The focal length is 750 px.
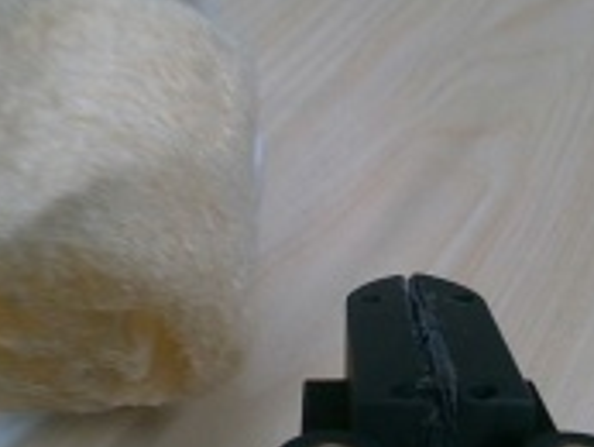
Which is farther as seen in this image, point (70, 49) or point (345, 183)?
point (345, 183)

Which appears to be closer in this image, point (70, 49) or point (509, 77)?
point (70, 49)

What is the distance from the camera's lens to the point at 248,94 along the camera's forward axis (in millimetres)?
165

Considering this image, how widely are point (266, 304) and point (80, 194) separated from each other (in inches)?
2.91

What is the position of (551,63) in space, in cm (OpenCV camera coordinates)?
(8.7, -5.4, 25.4)

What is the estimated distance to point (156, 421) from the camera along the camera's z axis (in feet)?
0.559

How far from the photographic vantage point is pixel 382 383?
0.081 metres

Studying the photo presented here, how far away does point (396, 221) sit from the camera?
210 millimetres

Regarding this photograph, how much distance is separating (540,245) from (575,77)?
0.242ft

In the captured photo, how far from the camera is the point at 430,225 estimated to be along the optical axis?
21.0cm

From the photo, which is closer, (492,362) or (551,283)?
(492,362)

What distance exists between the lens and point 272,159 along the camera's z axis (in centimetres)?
21.7

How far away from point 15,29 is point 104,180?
0.144ft

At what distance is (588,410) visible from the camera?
0.598 feet

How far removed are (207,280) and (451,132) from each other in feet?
0.402

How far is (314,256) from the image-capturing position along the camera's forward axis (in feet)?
0.657

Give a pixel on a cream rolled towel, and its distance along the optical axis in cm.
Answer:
(80, 266), 12.3 cm

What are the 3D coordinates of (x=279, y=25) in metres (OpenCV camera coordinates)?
(-0.005, -0.064, 0.250)
